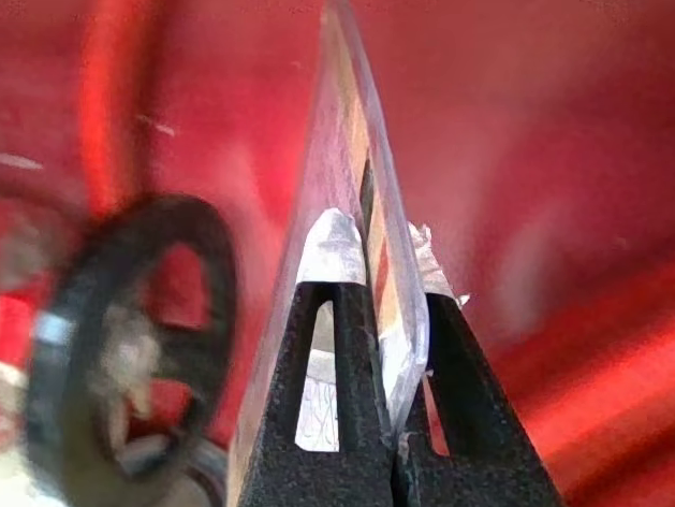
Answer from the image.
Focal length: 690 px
Q1. Distance of the spot at (x=671, y=455) from the lens? Tell me briefly.
A1. From where the picture was taken, the spot at (x=671, y=455) is about 178 millimetres away.

Q2. Say the depth of the spot at (x=93, y=308). Tell me briefly.
A2. The range from the camera to the spot at (x=93, y=308) is 187 millimetres.

Q3. What's the camera's distance to the spot at (x=204, y=298)? Tell me briefly.
A3. The spot at (x=204, y=298) lies at roughly 254 millimetres from the camera.

Q4. Checking: how far is the spot at (x=672, y=231) from my camera right now? Tell me briefly.
A4. In camera coordinates, the spot at (x=672, y=231) has a depth of 227 millimetres.

Q5. What distance is the spot at (x=430, y=6) from the camera at? Tell me briefly.
A5. The spot at (x=430, y=6) is at a depth of 207 millimetres.

Q6. How far away does the spot at (x=457, y=180) sit from the point where this was shot? Tell me briefly.
A6. The estimated depth of the spot at (x=457, y=180) from the camera is 245 millimetres.

Q7. How far does the spot at (x=576, y=150) lie from the point of view of this shot? Tell me briefly.
A7. Along the camera's viewing axis, the spot at (x=576, y=150) is 222 millimetres out.

